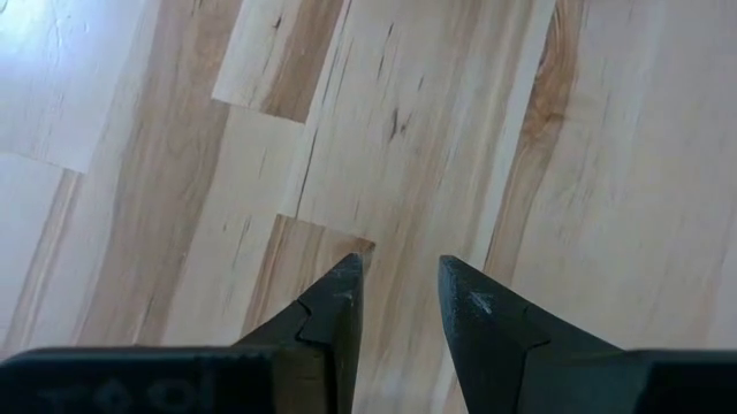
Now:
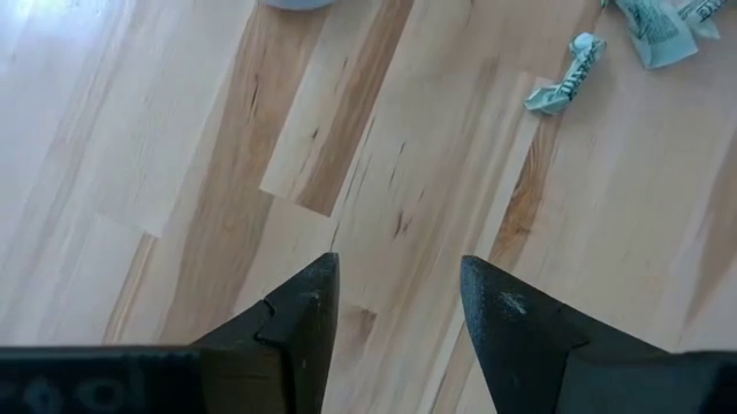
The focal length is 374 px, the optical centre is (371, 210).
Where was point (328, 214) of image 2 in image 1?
[303, 120]
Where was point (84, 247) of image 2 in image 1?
out of view
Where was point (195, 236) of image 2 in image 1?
[132, 166]
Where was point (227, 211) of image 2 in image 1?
[171, 129]
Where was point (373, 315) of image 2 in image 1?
[371, 244]
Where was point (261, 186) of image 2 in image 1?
[214, 95]
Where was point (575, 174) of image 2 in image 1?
[613, 39]
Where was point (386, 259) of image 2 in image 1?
[382, 169]
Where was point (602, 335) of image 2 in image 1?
on the gripper
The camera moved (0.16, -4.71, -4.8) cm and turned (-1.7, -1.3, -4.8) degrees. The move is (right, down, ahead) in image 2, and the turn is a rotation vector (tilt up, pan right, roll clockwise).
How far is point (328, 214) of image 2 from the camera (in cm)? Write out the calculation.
Match in image 1: (303, 120)
Lens distortion: small
With the camera's turn undone = (303, 120) rotated by (1.7, 1.3, 4.8) degrees = (319, 103)
Disparity in y = 103 - 214 = -111 px
Pixels from centre = 103 - 210 = -107 px
Depth = (focal length * move down - pixels from centre * move ahead) / disparity = (374 * (-4.71) - (-107) * (-4.8)) / (-111) = (-1761.54 - 513.6) / (-111) = -2275.14 / (-111) = 20.5 cm
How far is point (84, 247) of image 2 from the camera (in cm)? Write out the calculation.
Match in image 1: out of view, so can't triangulate
Estimated depth ~ 21.4 cm
